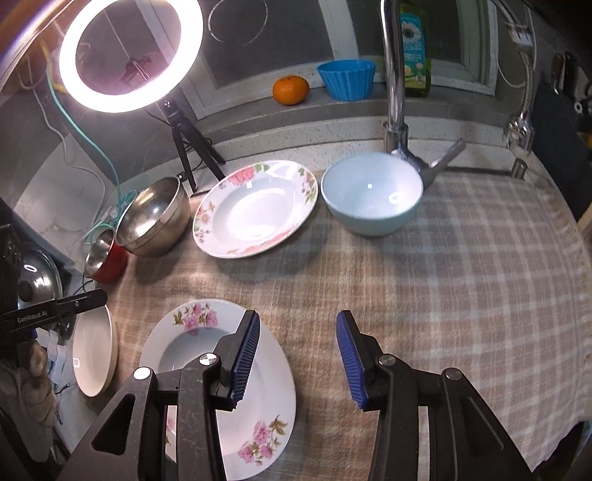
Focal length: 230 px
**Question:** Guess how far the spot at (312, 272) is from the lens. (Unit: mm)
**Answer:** 254

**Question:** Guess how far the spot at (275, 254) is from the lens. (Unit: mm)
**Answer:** 275

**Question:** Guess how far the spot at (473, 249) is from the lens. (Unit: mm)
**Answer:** 216

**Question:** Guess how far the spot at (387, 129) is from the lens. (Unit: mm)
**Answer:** 256

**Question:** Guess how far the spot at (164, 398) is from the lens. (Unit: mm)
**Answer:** 61

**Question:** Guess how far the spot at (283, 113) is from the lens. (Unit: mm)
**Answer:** 389

